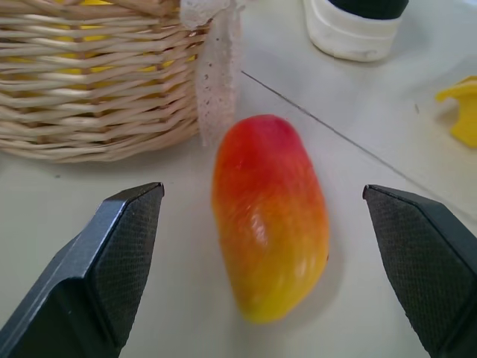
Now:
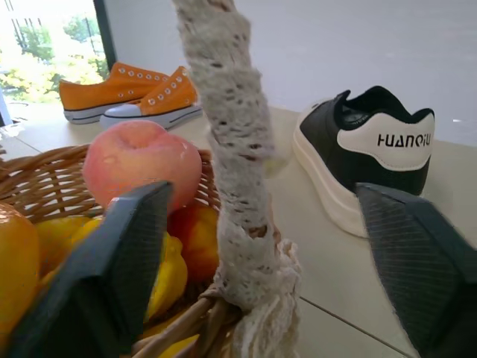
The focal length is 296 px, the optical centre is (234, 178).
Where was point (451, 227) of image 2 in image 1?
on the gripper
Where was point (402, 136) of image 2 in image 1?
out of view
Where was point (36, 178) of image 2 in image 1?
out of view
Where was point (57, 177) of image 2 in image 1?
out of view
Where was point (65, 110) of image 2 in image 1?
out of view
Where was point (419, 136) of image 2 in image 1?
out of view
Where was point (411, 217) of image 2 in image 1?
on the gripper
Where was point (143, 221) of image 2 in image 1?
on the gripper
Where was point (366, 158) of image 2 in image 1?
out of view
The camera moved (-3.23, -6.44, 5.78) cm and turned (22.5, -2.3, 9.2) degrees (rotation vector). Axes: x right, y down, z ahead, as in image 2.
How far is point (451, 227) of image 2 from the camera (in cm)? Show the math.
In image 1: it moves with the camera, so can't triangulate
Depth by eye: about 6.6 cm
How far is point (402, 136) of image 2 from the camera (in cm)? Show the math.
In image 1: out of view, so can't triangulate
Depth by eye: about 23.9 cm
